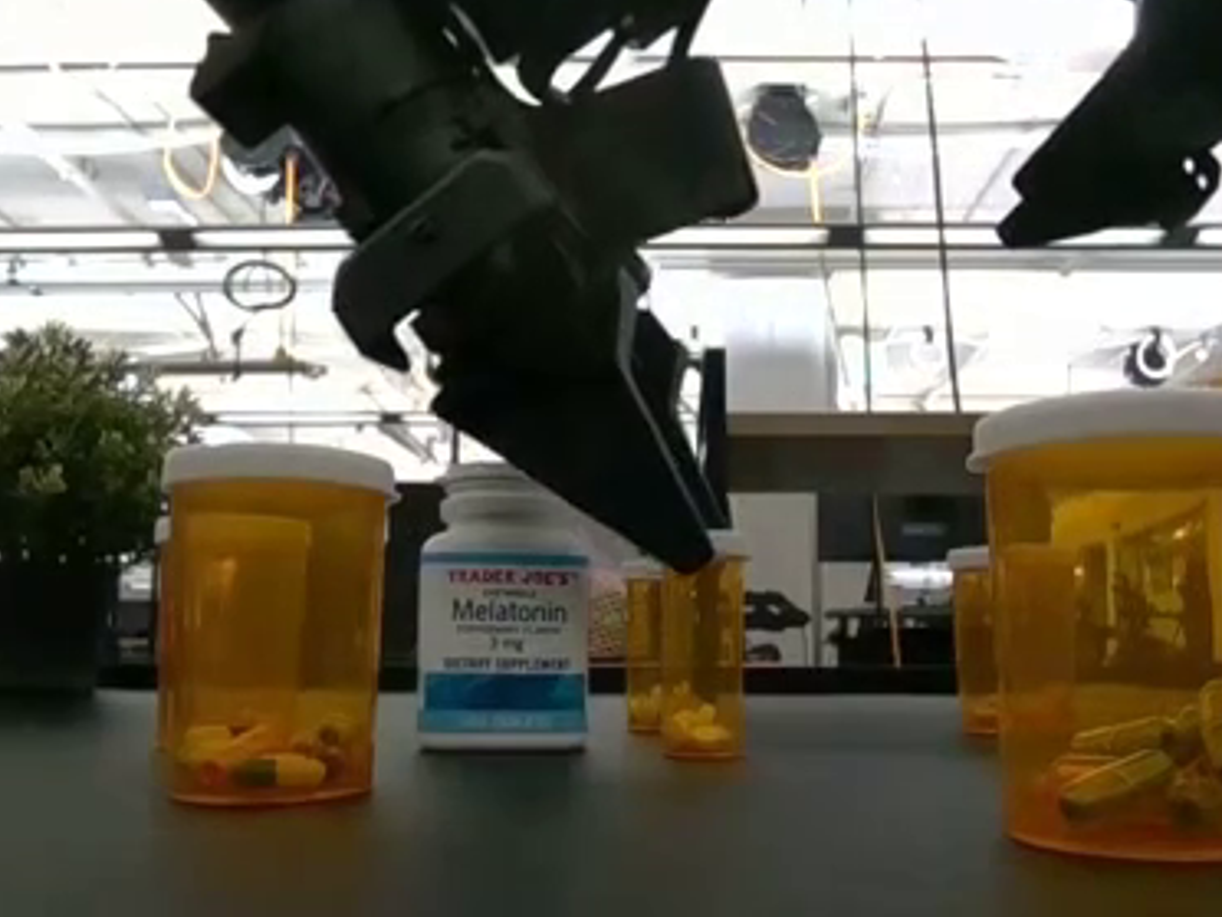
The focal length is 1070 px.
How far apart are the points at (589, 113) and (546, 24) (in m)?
0.04
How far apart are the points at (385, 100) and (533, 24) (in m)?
0.05
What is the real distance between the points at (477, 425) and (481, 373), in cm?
1.8
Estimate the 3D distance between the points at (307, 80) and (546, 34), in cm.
7.2
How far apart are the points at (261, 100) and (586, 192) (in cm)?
12.0
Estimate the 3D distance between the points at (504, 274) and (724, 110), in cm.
8.4
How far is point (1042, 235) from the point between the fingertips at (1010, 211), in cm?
2.7
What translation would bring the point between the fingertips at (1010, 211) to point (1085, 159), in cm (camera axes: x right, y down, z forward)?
1.5, -0.7, -3.5
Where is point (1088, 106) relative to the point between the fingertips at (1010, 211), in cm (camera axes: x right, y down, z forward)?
1.5, -2.4, -3.7
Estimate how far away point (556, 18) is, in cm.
32.0
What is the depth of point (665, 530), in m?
0.28
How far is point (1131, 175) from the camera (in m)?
0.42
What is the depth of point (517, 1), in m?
0.31
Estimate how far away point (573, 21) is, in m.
0.32
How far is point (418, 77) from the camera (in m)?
0.31
